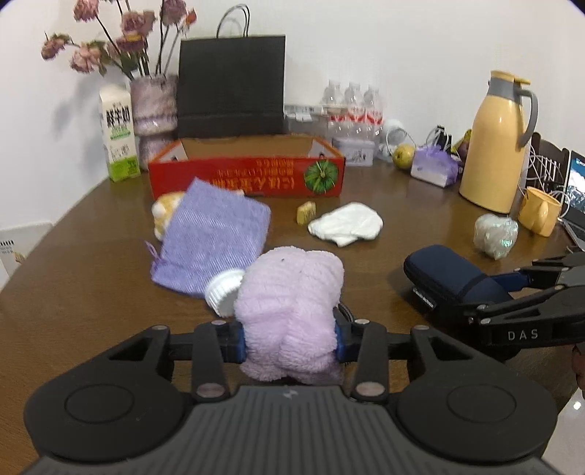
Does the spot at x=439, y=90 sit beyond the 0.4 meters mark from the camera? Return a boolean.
true
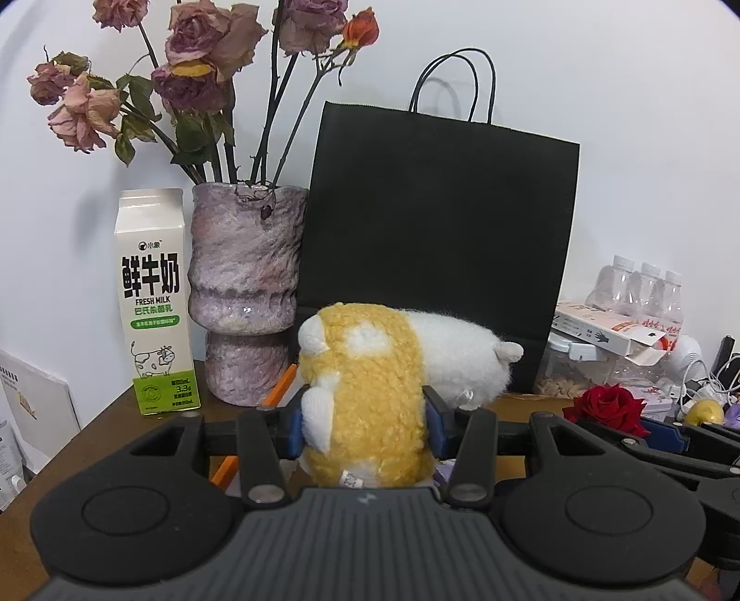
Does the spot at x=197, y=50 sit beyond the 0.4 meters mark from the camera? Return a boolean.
false
